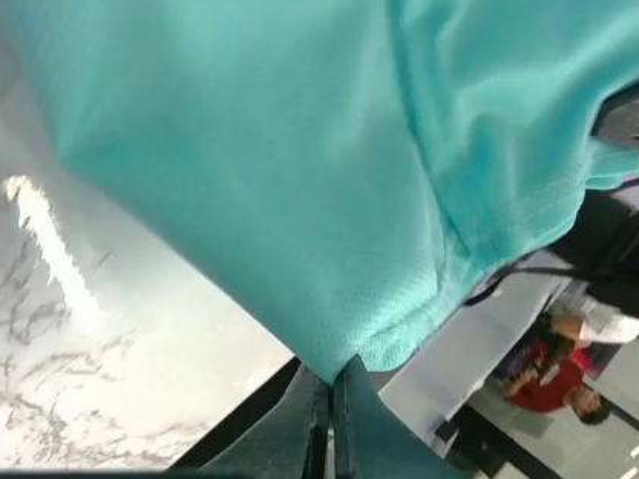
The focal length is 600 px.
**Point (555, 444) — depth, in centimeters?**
431.0

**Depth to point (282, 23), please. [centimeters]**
14.4

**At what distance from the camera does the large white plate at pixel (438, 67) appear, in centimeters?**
not in frame

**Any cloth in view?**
yes

